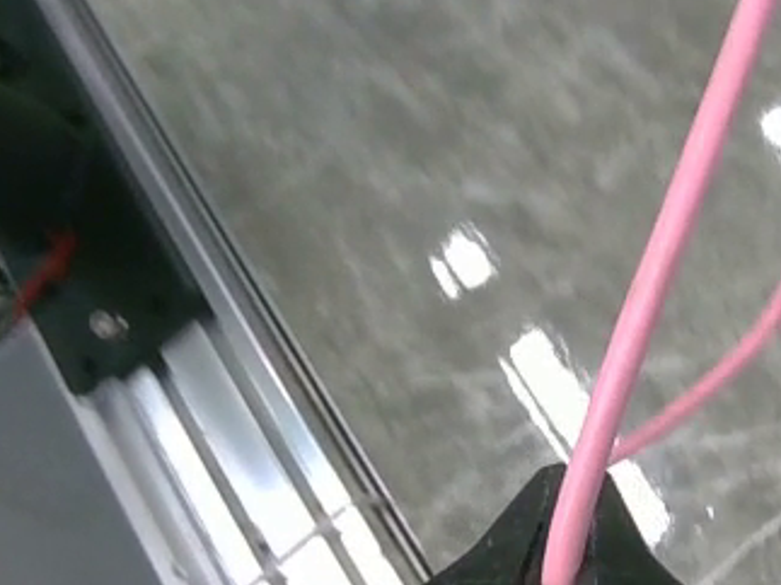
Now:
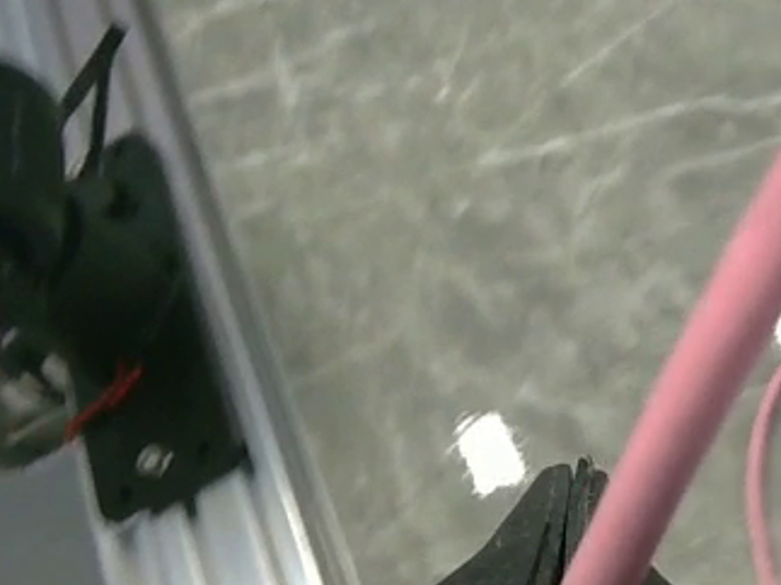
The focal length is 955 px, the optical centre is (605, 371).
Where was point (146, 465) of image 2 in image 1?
[99, 332]
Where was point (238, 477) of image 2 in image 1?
[198, 326]
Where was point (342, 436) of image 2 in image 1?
[294, 266]
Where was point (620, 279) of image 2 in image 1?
[550, 49]
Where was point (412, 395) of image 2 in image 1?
[357, 211]
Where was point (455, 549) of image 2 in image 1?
[429, 361]
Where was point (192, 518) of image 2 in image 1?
[161, 377]
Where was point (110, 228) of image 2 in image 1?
[0, 92]
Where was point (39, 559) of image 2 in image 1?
[24, 442]
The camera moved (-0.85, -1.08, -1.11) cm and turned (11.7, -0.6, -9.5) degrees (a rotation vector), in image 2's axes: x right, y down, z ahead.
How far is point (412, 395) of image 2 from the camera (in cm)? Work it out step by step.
Match in image 1: (357, 211)
Lens distortion: small
Without the rotation = (357, 211) rotated by (-11.7, 0.6, 9.5) degrees = (385, 370)
Parallax in x = 385 - 412 = -27 px
Pixels from centre = 385 - 605 = -220 px
Depth = (focal length × move right - pixels from centre × move ahead) / parallax = (955 × (-0.85) - (-220) × (-1.11)) / (-27) = (-811.75 - 244.2) / (-27) = -1055.95 / (-27) = 39.1 cm
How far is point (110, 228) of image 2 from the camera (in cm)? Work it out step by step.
Match in image 1: (0, 92)
Lens distortion: too large to triangulate
Depth ≈ 40.1 cm
